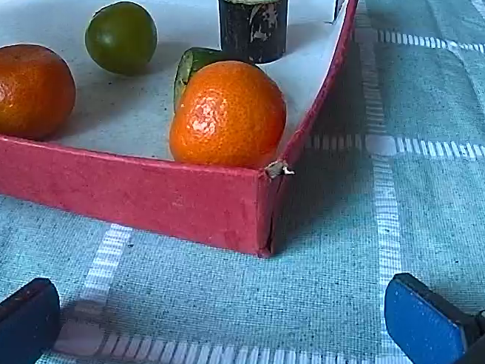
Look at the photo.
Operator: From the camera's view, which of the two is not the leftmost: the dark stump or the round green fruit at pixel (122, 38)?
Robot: the dark stump
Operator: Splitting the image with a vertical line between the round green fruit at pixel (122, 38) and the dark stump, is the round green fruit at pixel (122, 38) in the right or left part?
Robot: left
